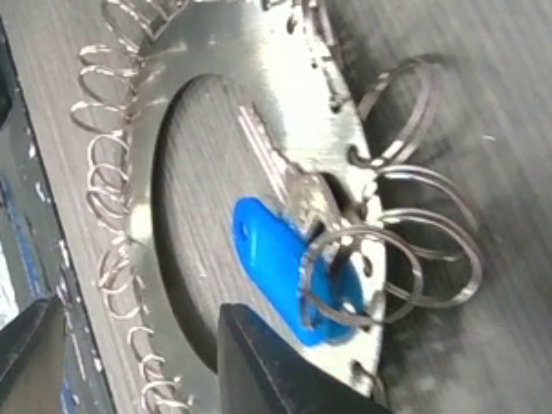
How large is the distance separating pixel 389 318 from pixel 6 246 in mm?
317

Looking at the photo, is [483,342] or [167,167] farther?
[167,167]

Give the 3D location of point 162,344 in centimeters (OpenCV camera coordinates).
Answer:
(-4.2, 5.1, 25.9)

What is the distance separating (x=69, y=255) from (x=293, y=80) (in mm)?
203

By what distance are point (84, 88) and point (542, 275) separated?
0.197m

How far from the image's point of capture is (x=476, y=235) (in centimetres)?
13.9

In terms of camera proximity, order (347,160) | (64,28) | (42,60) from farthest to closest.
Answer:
(42,60), (64,28), (347,160)

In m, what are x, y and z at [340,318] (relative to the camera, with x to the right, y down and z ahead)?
(0.013, 0.023, 0.151)

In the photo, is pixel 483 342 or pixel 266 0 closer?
pixel 483 342

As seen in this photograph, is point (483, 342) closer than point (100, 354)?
Yes

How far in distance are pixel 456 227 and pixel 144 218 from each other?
0.440 feet

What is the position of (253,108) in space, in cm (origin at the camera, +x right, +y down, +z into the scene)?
(-0.6, -2.5, 18.6)

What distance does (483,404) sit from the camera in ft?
0.470

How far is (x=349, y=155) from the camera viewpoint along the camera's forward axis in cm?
15.0

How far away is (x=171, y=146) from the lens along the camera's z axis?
0.230 meters

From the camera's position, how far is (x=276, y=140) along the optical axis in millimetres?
178

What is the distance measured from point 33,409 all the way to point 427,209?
0.276ft

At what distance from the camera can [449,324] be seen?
0.147 m

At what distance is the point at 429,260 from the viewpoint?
0.148 metres

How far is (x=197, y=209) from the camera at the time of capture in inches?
8.77

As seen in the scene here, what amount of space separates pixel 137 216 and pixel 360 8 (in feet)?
0.431

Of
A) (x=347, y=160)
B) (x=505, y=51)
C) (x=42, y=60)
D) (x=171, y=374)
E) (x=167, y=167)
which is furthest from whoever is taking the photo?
(x=42, y=60)

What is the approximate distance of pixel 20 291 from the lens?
400 mm
